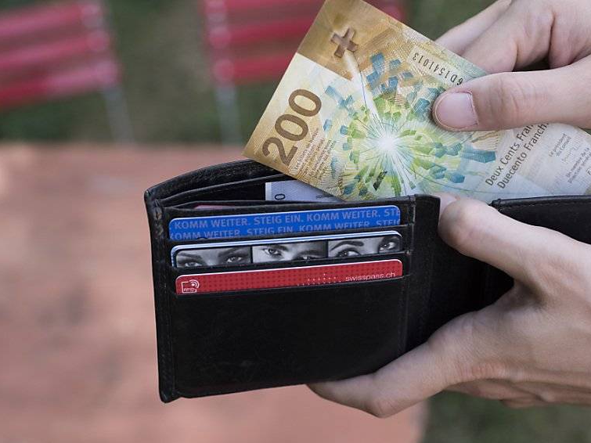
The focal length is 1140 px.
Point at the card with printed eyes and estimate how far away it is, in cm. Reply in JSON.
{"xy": [286, 249], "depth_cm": 42.4}
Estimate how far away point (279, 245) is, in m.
0.422
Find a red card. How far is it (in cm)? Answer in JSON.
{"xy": [288, 278], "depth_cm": 43.1}
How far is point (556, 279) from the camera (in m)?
0.419
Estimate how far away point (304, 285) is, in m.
0.434
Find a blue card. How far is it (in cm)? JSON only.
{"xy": [282, 223], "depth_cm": 41.8}
